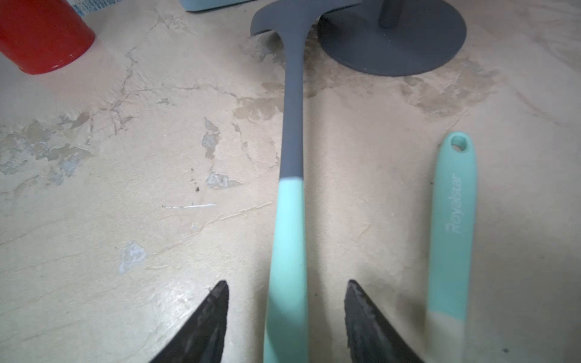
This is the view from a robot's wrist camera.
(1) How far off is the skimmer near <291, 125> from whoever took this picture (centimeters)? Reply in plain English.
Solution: The skimmer near <291, 125> lies at roughly 13.0 centimeters from the camera.
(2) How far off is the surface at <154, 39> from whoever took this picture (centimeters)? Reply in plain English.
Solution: The surface at <154, 39> lies at roughly 25.0 centimeters from the camera.
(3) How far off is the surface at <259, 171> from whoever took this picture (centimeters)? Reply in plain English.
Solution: The surface at <259, 171> lies at roughly 15.2 centimeters from the camera.
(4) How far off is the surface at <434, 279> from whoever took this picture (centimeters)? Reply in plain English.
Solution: The surface at <434, 279> lies at roughly 10.3 centimeters from the camera.
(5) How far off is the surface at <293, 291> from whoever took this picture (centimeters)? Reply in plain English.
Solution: The surface at <293, 291> lies at roughly 9.8 centimeters from the camera.
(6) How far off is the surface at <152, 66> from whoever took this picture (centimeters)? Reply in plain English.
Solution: The surface at <152, 66> lies at roughly 22.6 centimeters from the camera.
